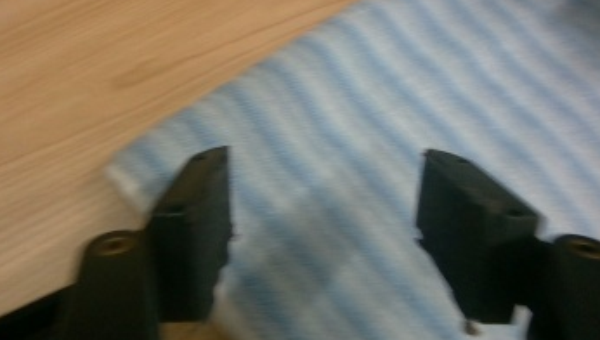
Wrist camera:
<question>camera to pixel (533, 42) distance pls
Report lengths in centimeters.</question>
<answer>18.7 centimeters</answer>
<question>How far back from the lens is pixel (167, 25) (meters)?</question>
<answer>0.164 meters</answer>
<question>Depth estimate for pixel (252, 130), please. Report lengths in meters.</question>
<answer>0.141 meters</answer>
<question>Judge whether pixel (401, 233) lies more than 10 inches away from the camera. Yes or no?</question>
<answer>No</answer>
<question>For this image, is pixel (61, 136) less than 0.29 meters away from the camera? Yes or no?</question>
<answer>Yes</answer>
